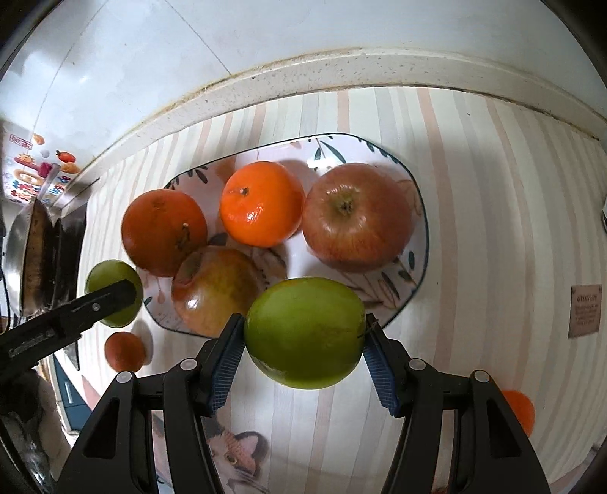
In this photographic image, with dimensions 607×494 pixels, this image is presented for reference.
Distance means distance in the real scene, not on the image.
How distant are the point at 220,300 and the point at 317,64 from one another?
0.746ft

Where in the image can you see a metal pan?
(30, 262)

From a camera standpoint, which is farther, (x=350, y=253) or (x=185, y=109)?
(x=185, y=109)

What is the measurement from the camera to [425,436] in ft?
0.134

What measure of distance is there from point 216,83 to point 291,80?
0.300ft

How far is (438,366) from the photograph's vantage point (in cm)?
13.6

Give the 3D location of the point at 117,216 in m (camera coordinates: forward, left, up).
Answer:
(0.294, 0.303, 0.069)

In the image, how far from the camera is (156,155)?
0.924 feet

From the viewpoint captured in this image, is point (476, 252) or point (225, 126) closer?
point (476, 252)

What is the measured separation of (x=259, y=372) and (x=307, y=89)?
28.5 cm

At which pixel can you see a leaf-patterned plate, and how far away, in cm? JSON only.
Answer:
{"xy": [415, 243], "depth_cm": 13.5}

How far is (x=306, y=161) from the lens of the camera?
178 mm

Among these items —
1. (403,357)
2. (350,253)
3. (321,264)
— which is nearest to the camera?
(403,357)

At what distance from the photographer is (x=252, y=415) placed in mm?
173

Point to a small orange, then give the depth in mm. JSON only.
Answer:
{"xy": [125, 350], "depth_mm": 194}

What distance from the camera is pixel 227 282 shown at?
0.135m

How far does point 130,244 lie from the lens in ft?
0.473

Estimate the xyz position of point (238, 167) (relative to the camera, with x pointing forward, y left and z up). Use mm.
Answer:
(193, 57, 80)

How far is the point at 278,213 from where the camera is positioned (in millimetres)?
144

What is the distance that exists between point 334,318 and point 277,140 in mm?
189
